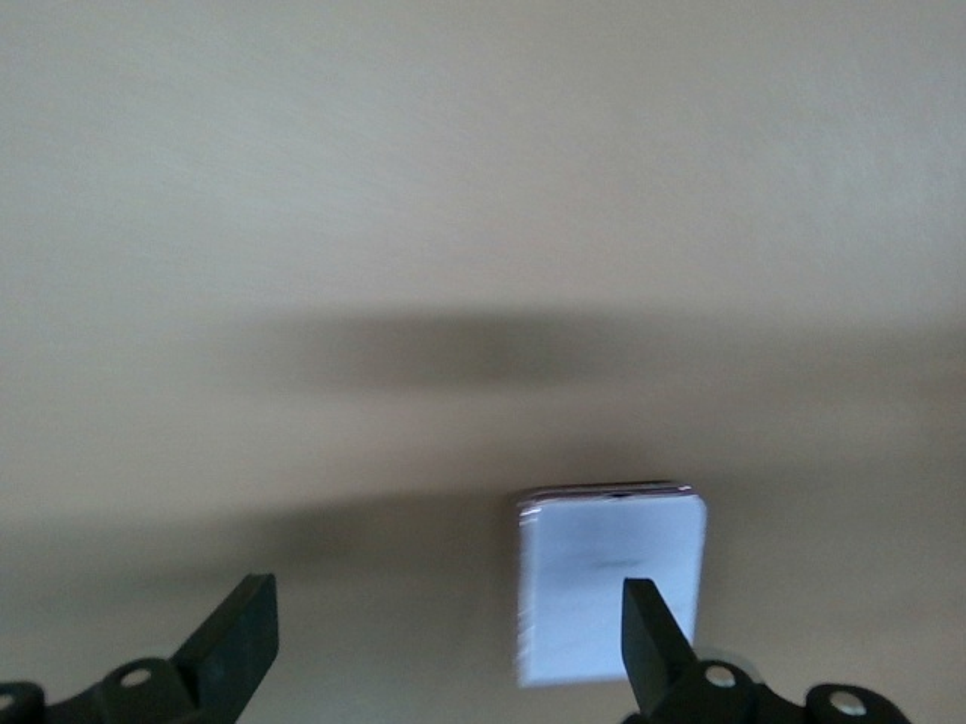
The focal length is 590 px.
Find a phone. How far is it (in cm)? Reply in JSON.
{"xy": [589, 536], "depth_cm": 22.8}
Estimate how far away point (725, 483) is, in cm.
25.4
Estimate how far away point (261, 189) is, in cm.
20.3
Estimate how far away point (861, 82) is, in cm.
22.5
